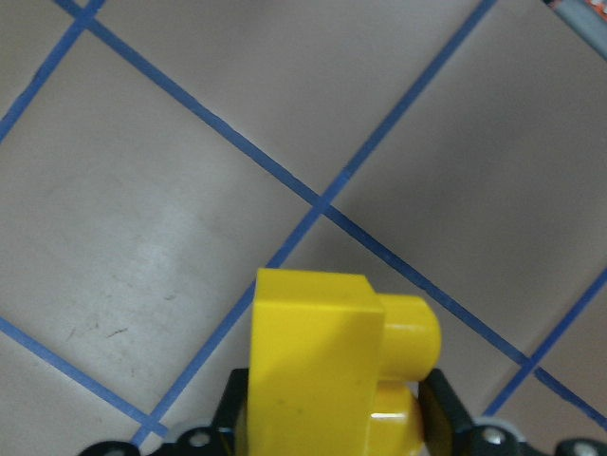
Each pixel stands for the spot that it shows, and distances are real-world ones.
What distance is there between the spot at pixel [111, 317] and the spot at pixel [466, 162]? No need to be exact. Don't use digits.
Thirty-three centimetres

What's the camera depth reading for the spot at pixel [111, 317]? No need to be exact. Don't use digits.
Thirty-seven centimetres

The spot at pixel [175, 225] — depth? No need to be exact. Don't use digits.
Thirty-six centimetres

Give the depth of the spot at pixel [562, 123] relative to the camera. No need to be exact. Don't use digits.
Thirty-seven centimetres

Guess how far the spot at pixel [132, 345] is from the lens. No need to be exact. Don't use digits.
Thirty-seven centimetres

